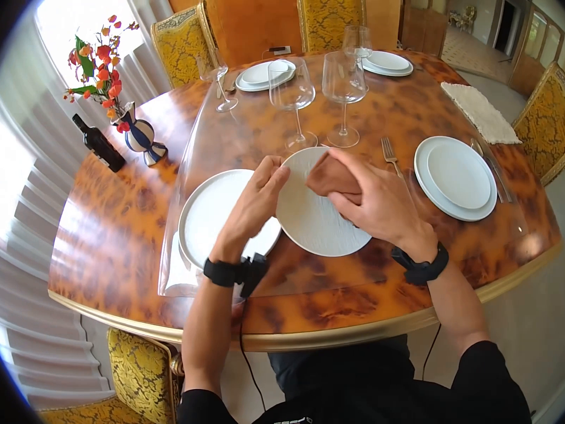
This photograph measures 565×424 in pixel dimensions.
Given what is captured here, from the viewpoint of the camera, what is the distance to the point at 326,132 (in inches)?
20.05

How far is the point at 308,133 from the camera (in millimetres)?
512

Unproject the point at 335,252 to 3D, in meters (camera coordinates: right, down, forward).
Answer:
(0.076, 0.057, 0.299)

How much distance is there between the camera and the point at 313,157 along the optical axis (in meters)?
0.342

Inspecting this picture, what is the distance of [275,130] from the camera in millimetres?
550

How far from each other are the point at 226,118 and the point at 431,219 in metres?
0.639

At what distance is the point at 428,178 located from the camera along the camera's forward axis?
36.7cm

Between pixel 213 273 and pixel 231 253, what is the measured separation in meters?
0.038

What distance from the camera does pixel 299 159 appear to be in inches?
13.33

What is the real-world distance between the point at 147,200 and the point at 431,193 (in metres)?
0.708

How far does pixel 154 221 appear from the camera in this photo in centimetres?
49.4

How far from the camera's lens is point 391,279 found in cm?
32.8

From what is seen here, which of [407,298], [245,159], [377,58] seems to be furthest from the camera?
[377,58]

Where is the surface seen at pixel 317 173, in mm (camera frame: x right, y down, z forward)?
(47, -53, 293)

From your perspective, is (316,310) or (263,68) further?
(263,68)

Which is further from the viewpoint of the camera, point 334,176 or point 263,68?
point 263,68

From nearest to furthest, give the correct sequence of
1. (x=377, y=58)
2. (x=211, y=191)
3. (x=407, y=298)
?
(x=407, y=298) < (x=211, y=191) < (x=377, y=58)

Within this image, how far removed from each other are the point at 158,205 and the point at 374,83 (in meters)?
0.752

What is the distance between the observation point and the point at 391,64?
0.588 metres

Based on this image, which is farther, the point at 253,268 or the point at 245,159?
the point at 245,159

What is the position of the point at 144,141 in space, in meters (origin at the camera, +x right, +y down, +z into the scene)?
(-0.423, -0.209, 0.535)

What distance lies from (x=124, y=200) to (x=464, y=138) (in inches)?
41.25

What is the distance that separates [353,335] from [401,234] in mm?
209
